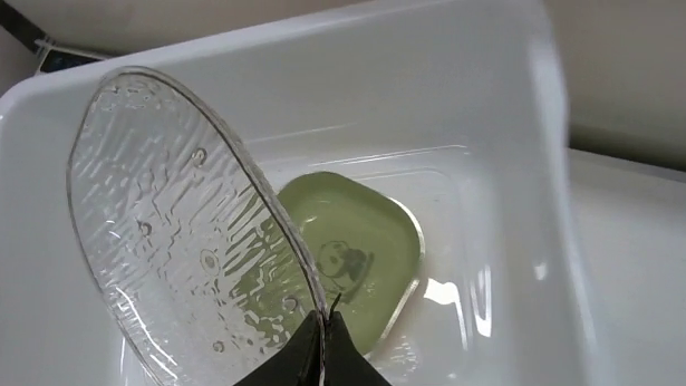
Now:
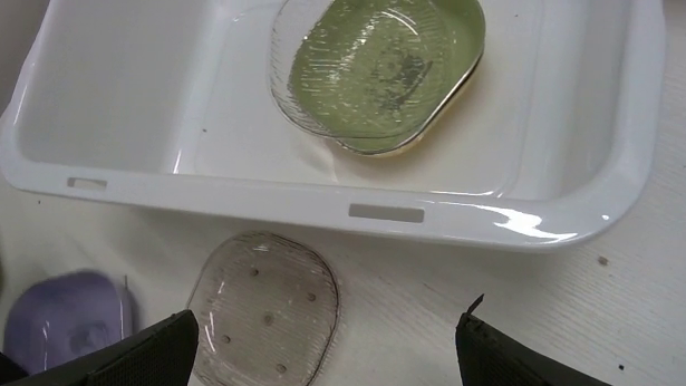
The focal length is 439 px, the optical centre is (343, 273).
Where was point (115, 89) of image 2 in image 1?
[47, 332]
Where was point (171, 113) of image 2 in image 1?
[108, 326]
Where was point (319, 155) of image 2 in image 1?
hidden
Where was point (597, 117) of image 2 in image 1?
[563, 361]
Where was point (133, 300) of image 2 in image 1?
out of view
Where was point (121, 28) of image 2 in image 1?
[43, 267]
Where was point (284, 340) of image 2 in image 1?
out of view
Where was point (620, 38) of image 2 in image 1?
[569, 303]
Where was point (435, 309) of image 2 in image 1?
out of view
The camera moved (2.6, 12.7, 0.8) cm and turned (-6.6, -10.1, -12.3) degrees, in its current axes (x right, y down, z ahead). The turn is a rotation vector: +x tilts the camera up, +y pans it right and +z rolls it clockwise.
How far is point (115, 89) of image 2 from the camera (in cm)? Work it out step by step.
Match in image 1: (47, 332)
Lens distortion: small
With the camera's turn undone = (47, 332) rotated by (6.6, 10.1, 12.3) degrees = (148, 228)
Disparity in y = 228 - 89 = 139 px
Pixels from centre = 228 - 273 = -45 px
Depth = (focal length · move down - pixels from centre · move ahead) / disparity = (439 · 12.7 - (-45) · 0.8) / 139 = (5575.3 - (-36)) / 139 = 5611.3 / 139 = 40.4 cm
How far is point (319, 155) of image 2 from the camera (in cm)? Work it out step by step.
Match in image 1: hidden, so can't triangulate
Depth ≈ 39.7 cm
